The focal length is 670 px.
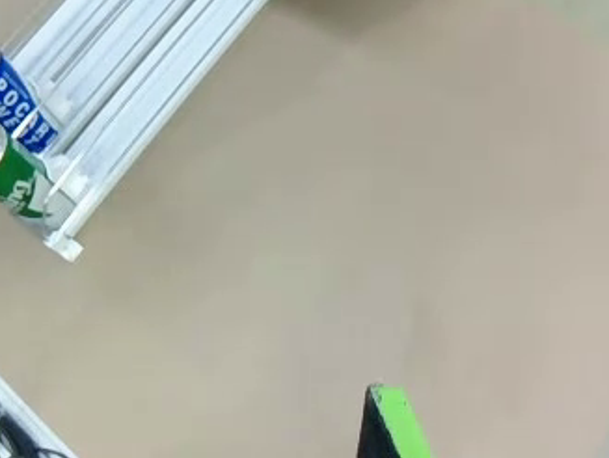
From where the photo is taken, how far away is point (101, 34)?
689 mm

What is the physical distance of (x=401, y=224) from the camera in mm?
574

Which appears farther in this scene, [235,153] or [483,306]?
[235,153]

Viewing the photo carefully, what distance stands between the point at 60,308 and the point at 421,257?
32.7 centimetres

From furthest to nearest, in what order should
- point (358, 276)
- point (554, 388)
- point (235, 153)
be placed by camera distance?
point (235, 153), point (358, 276), point (554, 388)

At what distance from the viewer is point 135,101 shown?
65.0cm

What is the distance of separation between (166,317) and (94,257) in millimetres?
95

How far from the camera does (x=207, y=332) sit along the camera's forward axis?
565 mm

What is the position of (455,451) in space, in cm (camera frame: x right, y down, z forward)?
(12.2, 17.3, 50.6)

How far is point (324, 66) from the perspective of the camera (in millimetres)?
638

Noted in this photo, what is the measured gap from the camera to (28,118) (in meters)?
0.59

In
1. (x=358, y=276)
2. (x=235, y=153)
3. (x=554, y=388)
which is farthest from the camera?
(x=235, y=153)

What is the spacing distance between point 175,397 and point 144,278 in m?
0.11

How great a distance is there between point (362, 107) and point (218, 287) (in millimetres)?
209

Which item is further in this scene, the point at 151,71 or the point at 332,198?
the point at 151,71

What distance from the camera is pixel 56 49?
0.69 metres

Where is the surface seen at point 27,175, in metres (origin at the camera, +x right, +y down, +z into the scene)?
(-0.230, -0.043, 0.530)

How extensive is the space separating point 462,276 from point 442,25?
0.817 feet

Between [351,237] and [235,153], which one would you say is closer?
[351,237]

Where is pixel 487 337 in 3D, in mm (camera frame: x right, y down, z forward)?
(149, 88, 533)

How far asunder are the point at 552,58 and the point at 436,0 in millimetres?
129

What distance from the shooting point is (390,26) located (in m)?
0.64

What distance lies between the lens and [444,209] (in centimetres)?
57.2
